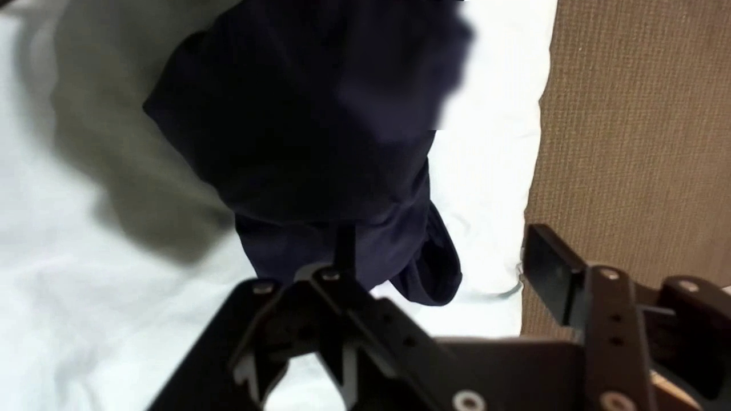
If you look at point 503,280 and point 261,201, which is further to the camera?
point 503,280

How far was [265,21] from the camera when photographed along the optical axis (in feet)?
0.66

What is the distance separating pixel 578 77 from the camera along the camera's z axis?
1.36 metres

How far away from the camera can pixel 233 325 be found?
99mm

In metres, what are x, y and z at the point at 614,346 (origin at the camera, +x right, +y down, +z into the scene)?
(0.050, 0.028, 0.086)

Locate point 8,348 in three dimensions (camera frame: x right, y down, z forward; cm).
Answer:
(-22.4, 8.8, 26.1)

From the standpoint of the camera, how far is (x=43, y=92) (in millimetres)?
231

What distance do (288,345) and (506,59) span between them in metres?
0.30

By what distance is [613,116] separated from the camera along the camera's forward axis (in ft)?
4.82

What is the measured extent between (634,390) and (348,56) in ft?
0.58

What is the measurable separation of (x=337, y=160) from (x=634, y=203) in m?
1.79

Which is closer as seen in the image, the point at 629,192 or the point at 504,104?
the point at 504,104

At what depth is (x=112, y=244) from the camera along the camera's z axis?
26.8cm

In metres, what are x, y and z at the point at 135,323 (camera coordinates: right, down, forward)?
(-0.160, 0.080, 0.287)

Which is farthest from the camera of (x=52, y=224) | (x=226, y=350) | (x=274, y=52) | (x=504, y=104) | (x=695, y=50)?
(x=695, y=50)

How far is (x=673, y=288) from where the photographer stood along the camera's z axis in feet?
0.38

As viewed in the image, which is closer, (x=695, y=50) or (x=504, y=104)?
(x=504, y=104)

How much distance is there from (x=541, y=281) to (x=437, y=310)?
0.832ft

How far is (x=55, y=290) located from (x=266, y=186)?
16.6 centimetres

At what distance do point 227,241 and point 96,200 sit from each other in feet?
0.27

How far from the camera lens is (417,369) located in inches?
3.04

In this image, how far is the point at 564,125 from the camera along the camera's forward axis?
139.9 centimetres

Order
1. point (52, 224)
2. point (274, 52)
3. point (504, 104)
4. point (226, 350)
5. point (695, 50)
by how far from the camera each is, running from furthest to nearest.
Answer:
point (695, 50) → point (504, 104) → point (52, 224) → point (274, 52) → point (226, 350)
